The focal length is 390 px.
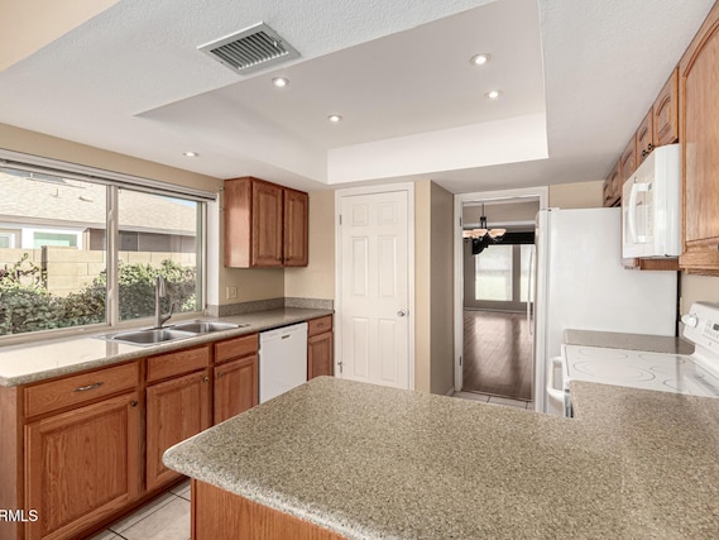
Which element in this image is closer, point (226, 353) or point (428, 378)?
point (226, 353)

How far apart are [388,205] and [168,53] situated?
2441 mm

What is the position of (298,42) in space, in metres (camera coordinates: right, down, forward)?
(-0.20, -0.76, 1.31)

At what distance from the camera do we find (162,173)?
288 cm

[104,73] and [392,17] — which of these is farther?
[104,73]

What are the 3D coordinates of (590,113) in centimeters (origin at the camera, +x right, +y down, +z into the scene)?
(109, -74, 186)

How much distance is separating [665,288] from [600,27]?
6.09ft

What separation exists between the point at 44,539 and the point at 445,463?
6.34 ft

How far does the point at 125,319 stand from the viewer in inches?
108

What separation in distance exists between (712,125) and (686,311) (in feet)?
5.46

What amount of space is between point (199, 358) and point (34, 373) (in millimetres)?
888

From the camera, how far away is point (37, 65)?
4.75ft

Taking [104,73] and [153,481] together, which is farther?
[153,481]

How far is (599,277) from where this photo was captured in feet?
8.34

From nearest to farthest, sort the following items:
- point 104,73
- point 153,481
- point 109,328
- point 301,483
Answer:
point 301,483
point 104,73
point 153,481
point 109,328

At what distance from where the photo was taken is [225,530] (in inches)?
34.8

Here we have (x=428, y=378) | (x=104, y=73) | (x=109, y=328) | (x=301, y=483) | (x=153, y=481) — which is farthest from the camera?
(x=428, y=378)

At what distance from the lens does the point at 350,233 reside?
381cm

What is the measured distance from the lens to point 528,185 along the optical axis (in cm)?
358

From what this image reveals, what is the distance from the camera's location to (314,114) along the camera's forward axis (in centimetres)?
272

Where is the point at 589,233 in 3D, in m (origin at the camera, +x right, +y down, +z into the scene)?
(1.50, -0.24, 2.58)

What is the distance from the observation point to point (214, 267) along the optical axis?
3.39 meters

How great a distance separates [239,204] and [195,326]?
3.55 ft
